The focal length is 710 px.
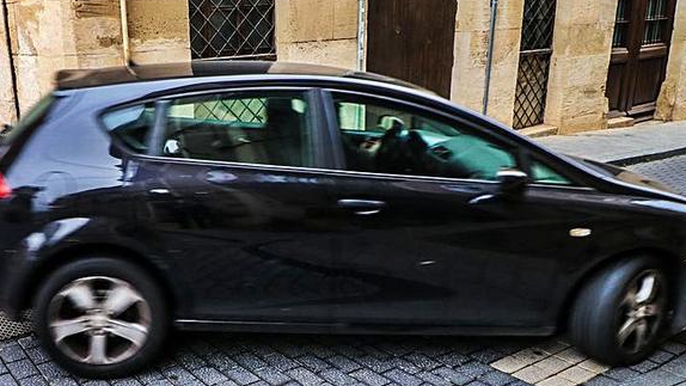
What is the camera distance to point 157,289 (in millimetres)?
3648

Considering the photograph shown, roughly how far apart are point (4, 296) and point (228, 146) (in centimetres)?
146

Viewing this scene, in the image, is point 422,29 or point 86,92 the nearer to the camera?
point 86,92

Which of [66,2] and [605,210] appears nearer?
[605,210]

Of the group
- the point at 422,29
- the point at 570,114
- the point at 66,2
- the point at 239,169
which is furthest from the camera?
the point at 570,114

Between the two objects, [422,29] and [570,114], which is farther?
[570,114]

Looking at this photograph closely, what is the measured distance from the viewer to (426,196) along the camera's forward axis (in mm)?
3833

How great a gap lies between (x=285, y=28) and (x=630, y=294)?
19.3 feet

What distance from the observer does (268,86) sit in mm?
3821

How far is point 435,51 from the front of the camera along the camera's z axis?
36.2 feet

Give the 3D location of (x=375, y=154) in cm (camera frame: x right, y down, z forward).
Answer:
(16, -20, 386)

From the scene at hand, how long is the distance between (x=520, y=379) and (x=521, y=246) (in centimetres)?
73

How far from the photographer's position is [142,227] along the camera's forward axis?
11.6 feet

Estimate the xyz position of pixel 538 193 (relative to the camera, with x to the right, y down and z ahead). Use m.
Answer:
(1.02, 0.00, 4.01)

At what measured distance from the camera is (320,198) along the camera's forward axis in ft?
12.1

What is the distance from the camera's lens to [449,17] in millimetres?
11084

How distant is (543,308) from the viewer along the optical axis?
4.20 meters

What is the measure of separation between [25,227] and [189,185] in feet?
2.89

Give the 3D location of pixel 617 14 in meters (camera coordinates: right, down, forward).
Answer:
(4.98, -3.29, 14.23)

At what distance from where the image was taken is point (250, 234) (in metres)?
3.65

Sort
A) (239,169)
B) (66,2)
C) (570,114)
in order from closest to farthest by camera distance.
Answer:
(239,169), (66,2), (570,114)

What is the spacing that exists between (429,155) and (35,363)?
2.48m

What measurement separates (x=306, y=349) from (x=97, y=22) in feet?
16.2
